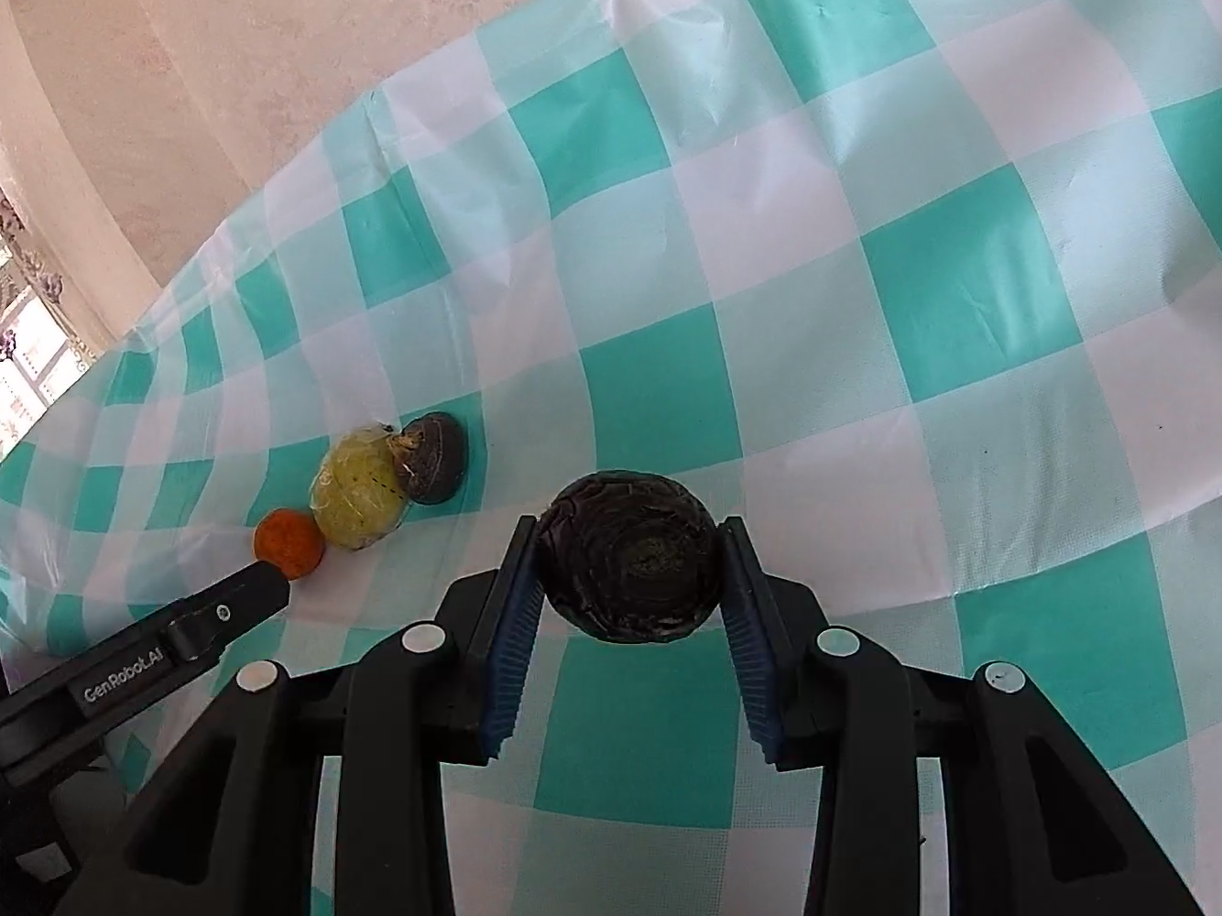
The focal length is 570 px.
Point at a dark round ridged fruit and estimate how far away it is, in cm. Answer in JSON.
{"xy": [630, 567], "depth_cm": 10.8}
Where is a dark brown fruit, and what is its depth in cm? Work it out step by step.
Location: (434, 471)
Endpoints: (427, 414), (436, 505)
Size in the image = sqrt((436 - 427)^2 + (505 - 414)^2) = 91 px
Actual size: about 4.0 cm
Distance from the camera = focal length * actual size / size in the image = 570 * 4.0 / 91 = 25.1 cm
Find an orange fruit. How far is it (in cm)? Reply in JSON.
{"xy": [288, 542], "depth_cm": 24.0}
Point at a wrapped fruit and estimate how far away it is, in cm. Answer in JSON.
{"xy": [360, 503], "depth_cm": 23.8}
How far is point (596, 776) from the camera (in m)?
0.127
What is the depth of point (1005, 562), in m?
0.118
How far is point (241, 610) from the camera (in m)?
0.143
